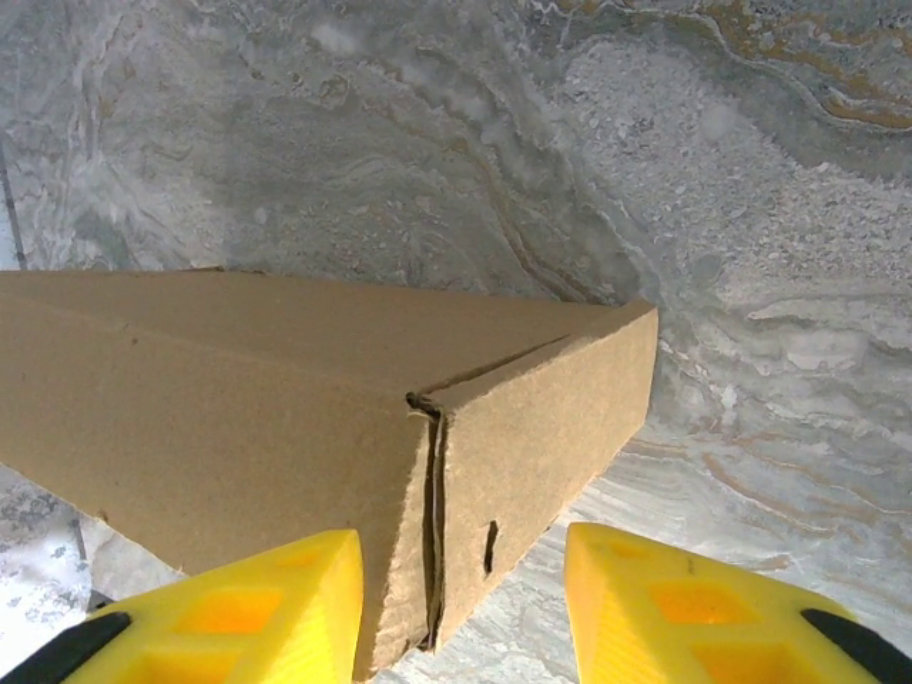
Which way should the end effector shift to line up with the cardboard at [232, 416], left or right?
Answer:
For the cardboard, it's left.
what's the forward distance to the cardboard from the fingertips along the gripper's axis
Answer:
Around 34 millimetres to go.
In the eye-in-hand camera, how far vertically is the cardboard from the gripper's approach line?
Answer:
That's 5 millimetres up, gripper frame.
